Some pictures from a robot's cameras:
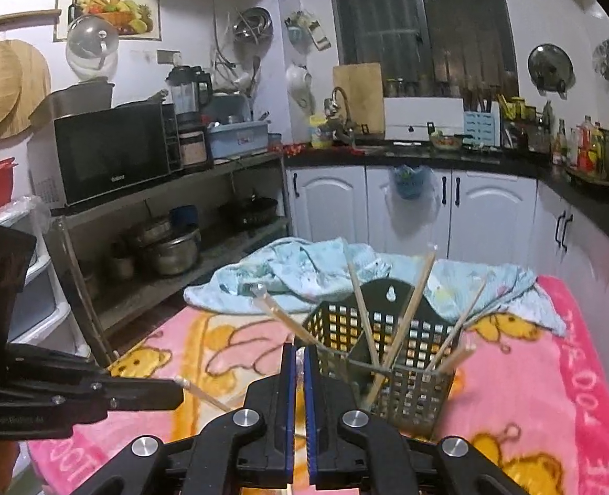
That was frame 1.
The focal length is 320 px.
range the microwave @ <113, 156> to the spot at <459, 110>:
178.8 centimetres
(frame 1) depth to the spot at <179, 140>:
108.1 centimetres
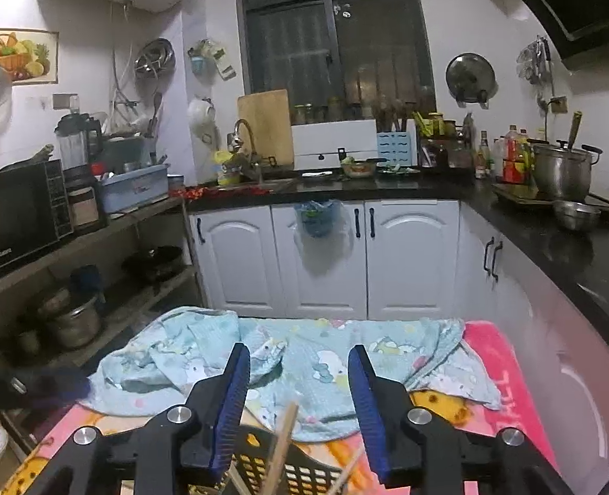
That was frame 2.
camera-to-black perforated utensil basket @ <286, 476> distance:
25.1 centimetres
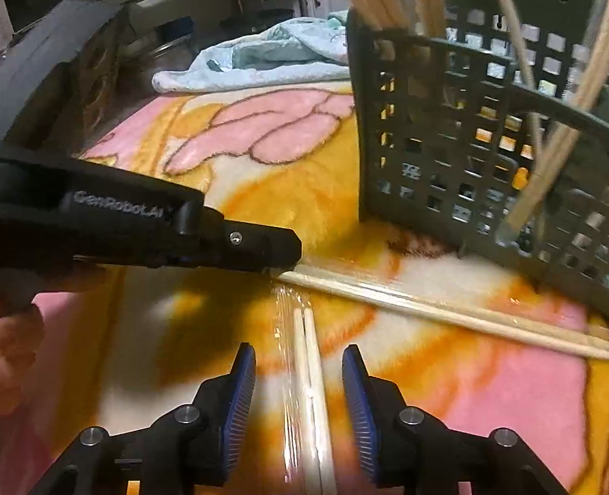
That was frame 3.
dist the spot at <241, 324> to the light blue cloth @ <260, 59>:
36.9 centimetres
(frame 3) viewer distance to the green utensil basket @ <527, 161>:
11.1 centimetres
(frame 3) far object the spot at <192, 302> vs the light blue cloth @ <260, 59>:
The light blue cloth @ <260, 59>
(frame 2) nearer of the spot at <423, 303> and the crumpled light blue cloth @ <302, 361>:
The crumpled light blue cloth @ <302, 361>
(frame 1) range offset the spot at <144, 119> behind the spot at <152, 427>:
55.1 centimetres
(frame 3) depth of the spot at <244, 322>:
14.9 centimetres
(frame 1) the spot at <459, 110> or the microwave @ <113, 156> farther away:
The spot at <459, 110>
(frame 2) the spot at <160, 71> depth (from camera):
148.2 centimetres
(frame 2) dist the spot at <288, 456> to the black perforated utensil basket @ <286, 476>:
3.5 centimetres
